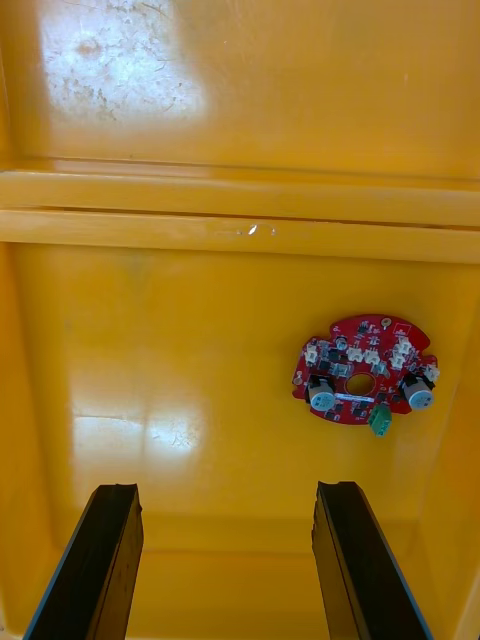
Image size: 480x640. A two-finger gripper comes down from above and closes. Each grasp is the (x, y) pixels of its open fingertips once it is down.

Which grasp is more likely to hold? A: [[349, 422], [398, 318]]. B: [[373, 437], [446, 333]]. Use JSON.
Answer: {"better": "B", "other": "finger_hits_object"}

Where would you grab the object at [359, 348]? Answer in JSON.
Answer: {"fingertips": [[324, 310], [440, 362]]}

